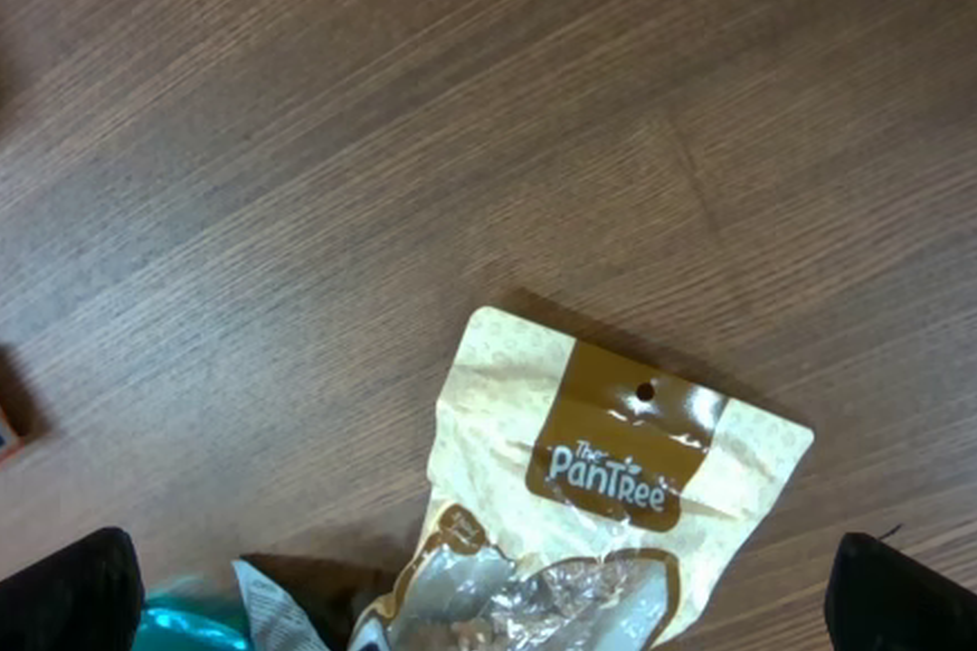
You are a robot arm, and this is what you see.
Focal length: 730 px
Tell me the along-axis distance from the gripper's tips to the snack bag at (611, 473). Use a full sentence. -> The snack bag at (611, 473) lies ahead of the gripper tips, along the gripper axis, by 16.6 centimetres.
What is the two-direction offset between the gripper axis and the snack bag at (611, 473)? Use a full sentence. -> The sideways and vertical offset from the gripper's axis to the snack bag at (611, 473) is 5.1 centimetres right and 11.4 centimetres down.
